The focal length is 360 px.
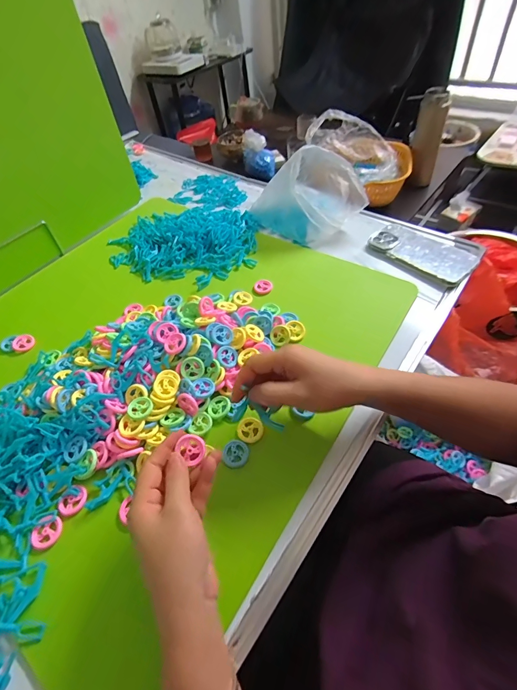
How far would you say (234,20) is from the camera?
154.6 centimetres

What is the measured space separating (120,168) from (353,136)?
1.998 feet

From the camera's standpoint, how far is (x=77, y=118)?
0.573m

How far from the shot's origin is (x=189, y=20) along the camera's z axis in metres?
1.359

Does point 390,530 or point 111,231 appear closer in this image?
point 390,530

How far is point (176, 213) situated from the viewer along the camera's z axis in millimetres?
704

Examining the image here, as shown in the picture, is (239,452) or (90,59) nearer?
(239,452)

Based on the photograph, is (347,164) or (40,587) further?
(347,164)

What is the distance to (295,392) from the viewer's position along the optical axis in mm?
351

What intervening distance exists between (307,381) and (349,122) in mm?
804

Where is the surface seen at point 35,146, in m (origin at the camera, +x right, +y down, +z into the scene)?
(-0.397, -0.353, 0.589)

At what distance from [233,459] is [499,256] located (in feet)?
3.422

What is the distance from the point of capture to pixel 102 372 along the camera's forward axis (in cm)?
46.3

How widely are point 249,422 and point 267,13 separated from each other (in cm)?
198.8

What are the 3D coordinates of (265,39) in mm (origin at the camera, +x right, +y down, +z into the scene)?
(34, -1481, 1589)

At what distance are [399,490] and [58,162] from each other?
2.514 ft

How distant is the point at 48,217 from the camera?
0.673 metres

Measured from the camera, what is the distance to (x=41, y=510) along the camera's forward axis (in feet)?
1.255

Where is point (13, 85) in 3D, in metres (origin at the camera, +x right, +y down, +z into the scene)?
(-0.391, -0.412, 0.516)

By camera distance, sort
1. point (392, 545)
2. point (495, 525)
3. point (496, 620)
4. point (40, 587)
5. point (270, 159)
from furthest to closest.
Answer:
point (270, 159)
point (392, 545)
point (40, 587)
point (495, 525)
point (496, 620)

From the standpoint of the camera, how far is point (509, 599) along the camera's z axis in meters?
0.254

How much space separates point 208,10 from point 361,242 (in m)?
1.568

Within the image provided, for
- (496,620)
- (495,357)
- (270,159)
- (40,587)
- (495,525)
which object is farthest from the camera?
(270,159)
